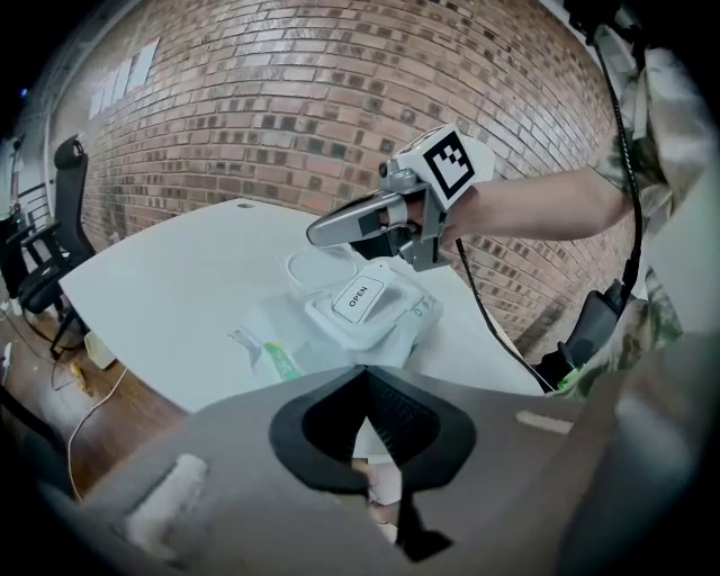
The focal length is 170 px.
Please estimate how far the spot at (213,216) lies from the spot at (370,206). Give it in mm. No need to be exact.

Around 435 millimeters

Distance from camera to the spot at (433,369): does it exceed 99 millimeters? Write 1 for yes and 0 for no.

1

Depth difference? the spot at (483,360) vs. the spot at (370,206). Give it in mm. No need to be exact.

Around 53 millimeters

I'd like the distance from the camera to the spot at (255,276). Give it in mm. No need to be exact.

Around 221 millimeters

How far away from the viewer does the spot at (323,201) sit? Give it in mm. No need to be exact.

Around 538 millimeters

